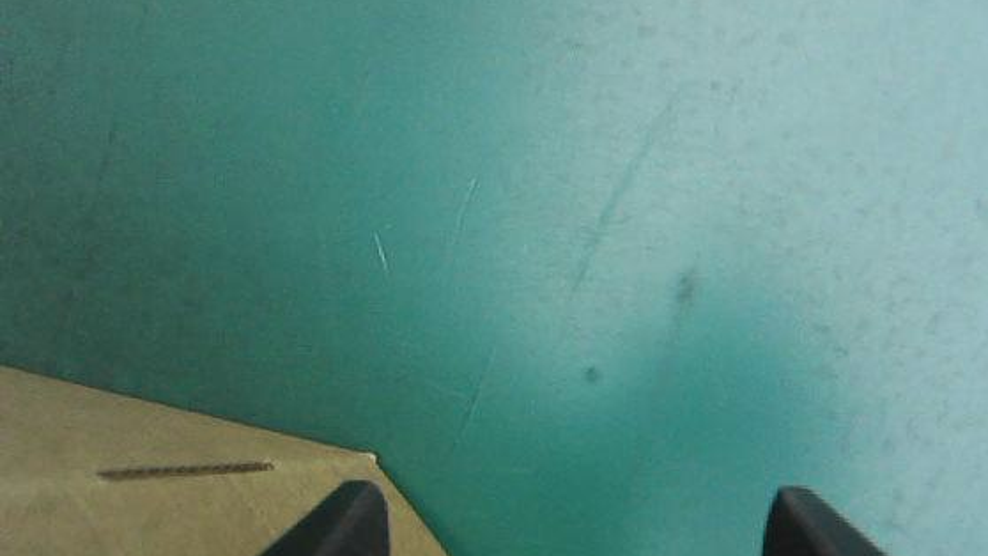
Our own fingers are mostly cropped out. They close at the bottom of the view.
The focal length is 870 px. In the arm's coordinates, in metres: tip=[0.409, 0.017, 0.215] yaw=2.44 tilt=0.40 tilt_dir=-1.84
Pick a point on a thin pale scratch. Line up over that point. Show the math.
Thin pale scratch: pixel (624, 185)
Spot straight below the gripper: (648, 427)
Gap right in the picture: about -0.008 m
Gap up in the picture: about 0.072 m
Picture right, in the arm's axes = (cos(yaw), sin(yaw)) = (cos(2.44), sin(2.44)) = (-0.764, 0.645)
Picture up, in the arm's axes = (-sin(yaw), cos(yaw)) = (-0.645, -0.764)
Move = gap right * picture right + gap up * picture up = -0.008 * (-0.764, 0.645) + 0.072 * (-0.645, -0.764) = (-0.040, -0.060) m
Target = tip + move = (0.409, 0.017) + (-0.040, -0.060) = (0.369, -0.043) m
Length of the move = sqrt((-0.040)^2 + (-0.060)^2) = 0.072 m
Lined up before the move (within 0.02 m)? 0.072 >= 0.02, so no
